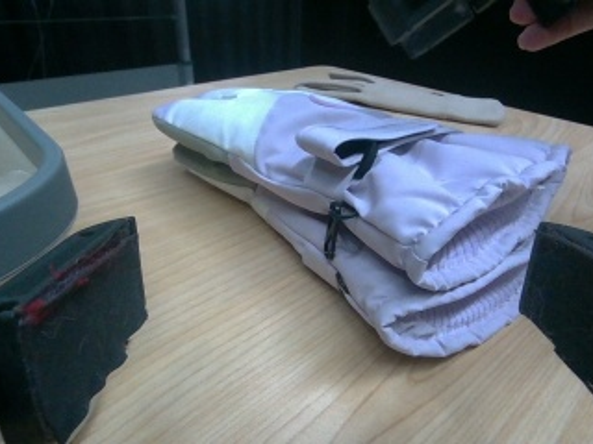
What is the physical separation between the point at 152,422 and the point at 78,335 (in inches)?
3.52

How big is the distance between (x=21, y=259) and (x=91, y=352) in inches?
1.21

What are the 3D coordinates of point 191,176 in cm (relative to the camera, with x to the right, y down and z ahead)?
(-7.9, -3.4, 30.5)

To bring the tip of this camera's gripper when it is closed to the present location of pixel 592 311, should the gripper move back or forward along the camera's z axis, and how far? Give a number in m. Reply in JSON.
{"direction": "back", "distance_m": 0.042}

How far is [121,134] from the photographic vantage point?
1.257 feet

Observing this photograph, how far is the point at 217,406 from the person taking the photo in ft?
0.47

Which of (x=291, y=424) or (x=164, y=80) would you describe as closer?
(x=291, y=424)

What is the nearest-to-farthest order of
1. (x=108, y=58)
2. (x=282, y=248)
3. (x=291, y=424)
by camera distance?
(x=291, y=424) → (x=282, y=248) → (x=108, y=58)

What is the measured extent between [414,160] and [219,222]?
0.13 metres

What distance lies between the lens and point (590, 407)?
0.15 metres

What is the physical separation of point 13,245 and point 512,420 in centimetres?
16.1

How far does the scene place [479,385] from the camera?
0.505 feet

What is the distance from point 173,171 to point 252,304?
165 mm

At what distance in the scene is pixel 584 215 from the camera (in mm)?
269

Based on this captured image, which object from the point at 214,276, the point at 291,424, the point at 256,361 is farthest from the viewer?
the point at 214,276

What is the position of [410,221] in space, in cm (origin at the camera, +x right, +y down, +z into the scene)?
(3.9, 0.0, 13.8)

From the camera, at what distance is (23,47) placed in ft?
3.14

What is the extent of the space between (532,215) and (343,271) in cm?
8.5

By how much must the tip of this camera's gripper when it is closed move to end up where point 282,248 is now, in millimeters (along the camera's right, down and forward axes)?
(-17, 8, 114)

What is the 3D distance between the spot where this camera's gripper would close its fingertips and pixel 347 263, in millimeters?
58

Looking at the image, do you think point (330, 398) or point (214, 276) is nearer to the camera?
point (330, 398)

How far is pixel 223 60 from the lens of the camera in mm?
1200

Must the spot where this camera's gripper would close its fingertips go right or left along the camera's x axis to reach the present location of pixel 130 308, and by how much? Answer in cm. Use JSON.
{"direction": "left", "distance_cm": 4.3}

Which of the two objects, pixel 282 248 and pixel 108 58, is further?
pixel 108 58

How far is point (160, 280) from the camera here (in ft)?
0.66

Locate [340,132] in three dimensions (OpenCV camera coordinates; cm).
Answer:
(1.8, -3.7, 16.8)

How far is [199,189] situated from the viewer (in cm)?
28.7
